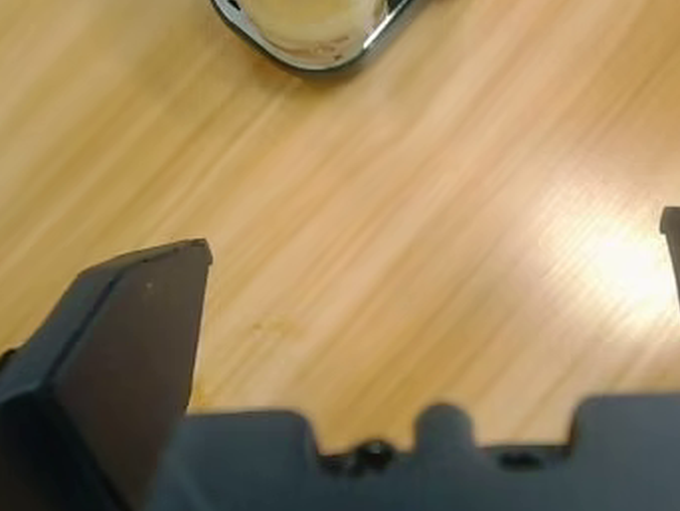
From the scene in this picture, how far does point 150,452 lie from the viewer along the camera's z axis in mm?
97

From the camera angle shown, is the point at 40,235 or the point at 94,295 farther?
the point at 40,235

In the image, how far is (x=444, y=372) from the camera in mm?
271

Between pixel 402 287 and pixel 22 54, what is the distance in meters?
0.211

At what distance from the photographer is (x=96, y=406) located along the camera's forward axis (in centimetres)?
8.6

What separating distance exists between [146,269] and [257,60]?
0.717ft

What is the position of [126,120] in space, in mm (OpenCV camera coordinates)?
(-99, -63, 299)

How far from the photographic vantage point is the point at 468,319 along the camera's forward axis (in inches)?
10.79

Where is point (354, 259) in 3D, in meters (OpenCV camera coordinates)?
(0.007, 0.002, 0.282)

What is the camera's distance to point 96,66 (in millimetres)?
304

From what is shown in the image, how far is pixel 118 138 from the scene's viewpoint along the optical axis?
298mm

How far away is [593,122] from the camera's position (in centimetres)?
28.4

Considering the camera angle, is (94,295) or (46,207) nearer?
(94,295)

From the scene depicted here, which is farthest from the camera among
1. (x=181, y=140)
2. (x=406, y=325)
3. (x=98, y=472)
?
(x=181, y=140)

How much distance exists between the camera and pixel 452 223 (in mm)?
281

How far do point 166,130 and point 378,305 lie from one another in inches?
5.13

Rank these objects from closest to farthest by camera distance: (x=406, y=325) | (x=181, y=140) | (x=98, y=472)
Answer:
(x=98, y=472) → (x=406, y=325) → (x=181, y=140)

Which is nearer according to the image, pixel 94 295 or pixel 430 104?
pixel 94 295

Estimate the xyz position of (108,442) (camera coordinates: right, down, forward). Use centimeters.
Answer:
(-3.2, 2.6, 8.7)

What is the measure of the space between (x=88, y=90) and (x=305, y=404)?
0.180m

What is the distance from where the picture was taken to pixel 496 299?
275mm

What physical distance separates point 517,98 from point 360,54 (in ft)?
0.265
